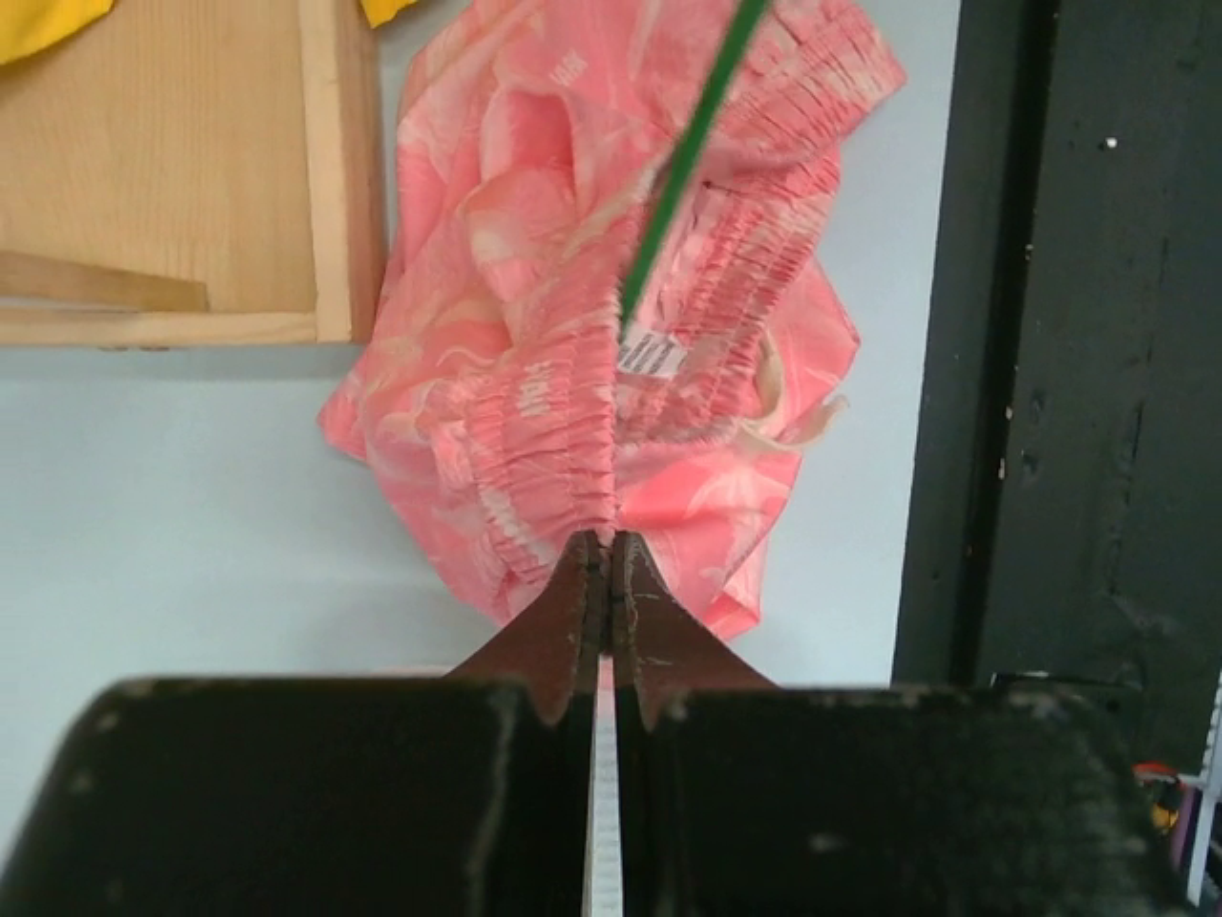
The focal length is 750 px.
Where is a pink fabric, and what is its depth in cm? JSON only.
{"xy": [583, 125], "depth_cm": 27.9}
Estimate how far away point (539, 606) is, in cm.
10.5
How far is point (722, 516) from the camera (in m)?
0.299
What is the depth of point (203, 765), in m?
0.032
